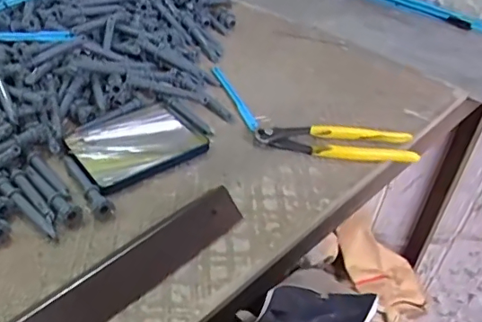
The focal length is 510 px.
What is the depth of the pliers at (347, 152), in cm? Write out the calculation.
Edges: (255, 138), (417, 153)
Real size parallel to the image plane ~ 17.3 cm
Apparent size = sqrt((417 - 255)**2 + (153 - 138)**2) = 163 px
Distance = focal length * real size / apparent size = 510 * 17.3 / 163 = 54.1 cm
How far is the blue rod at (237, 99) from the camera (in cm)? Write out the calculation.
Edges: (213, 66), (256, 130)
Real size parallel to the image plane ~ 9.2 cm
Apparent size = sqrt((256 - 213)**2 + (130 - 66)**2) = 77 px
Distance = focal length * real size / apparent size = 510 * 9.2 / 77 = 60.9 cm
